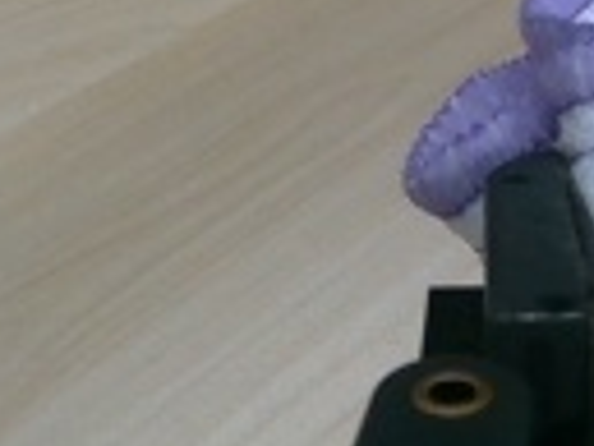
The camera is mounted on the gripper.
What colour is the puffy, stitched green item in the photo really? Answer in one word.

Purple

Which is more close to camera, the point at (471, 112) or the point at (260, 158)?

The point at (471, 112).

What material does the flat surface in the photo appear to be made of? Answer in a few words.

Light wood

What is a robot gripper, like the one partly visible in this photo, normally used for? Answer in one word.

Grasping

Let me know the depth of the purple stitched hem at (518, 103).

About 106 millimeters.

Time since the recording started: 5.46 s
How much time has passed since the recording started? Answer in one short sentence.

5.46 s have passed since the recording started.

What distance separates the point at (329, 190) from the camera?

About 285 millimeters.

